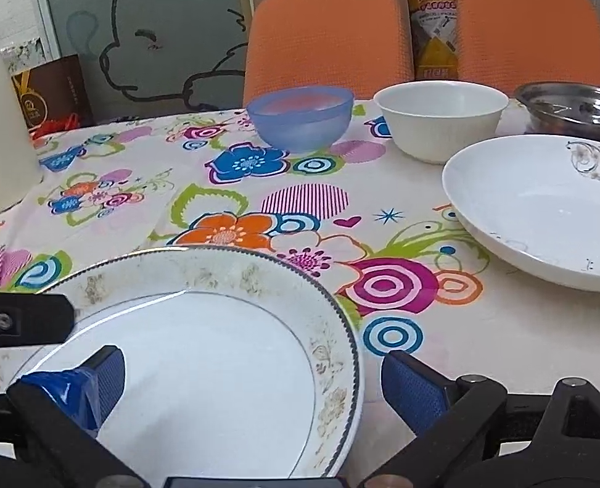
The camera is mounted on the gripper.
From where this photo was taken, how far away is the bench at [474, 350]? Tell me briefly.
The bench at [474, 350] sits about 193 mm away.

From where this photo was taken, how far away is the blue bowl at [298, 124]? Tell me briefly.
The blue bowl at [298, 124] sits about 377 mm away.

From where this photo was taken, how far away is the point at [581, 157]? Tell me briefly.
The point at [581, 157] sits about 299 mm away.

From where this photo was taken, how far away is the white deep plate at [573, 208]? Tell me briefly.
The white deep plate at [573, 208] sits about 279 mm away.

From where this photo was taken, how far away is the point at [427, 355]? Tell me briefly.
The point at [427, 355] sits about 195 mm away.

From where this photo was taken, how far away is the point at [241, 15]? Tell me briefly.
The point at [241, 15] sits about 1391 mm away.

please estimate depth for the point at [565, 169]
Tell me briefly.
301 mm from the camera.

